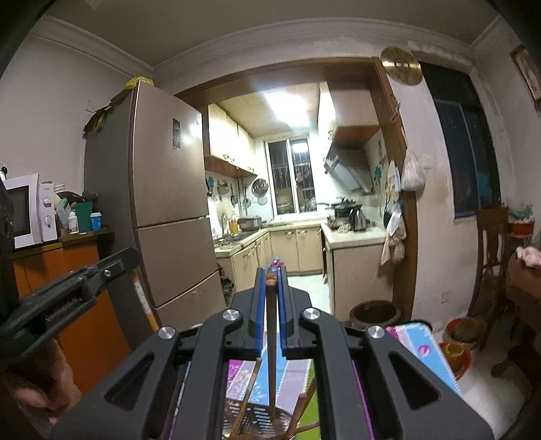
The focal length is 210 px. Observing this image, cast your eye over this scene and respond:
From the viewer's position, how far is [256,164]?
3.46m

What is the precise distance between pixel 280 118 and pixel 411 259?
2486 millimetres

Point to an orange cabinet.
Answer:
[93,335]

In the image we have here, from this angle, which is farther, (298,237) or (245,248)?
(298,237)

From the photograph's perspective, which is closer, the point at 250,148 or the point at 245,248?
the point at 245,248

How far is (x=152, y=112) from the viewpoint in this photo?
770 millimetres

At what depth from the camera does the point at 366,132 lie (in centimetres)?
154.1

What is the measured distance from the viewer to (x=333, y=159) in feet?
7.53

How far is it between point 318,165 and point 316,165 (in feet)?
0.11

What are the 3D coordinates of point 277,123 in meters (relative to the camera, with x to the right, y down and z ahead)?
(0.082, -1.518, 2.891)

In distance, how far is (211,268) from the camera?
1211 millimetres

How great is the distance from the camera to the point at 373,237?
1484 mm

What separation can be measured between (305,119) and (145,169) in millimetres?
2650

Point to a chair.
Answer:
(490, 244)

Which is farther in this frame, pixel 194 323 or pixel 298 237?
pixel 298 237

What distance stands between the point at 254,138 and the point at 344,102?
7.450 feet

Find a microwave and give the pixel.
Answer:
(24, 210)

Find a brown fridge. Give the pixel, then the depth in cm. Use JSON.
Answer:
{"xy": [169, 210], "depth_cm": 91.2}

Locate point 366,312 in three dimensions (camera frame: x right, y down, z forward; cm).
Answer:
(74.7, 70.1, 141.8)

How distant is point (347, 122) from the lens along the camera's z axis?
1.40m

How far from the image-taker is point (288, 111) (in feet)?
8.20
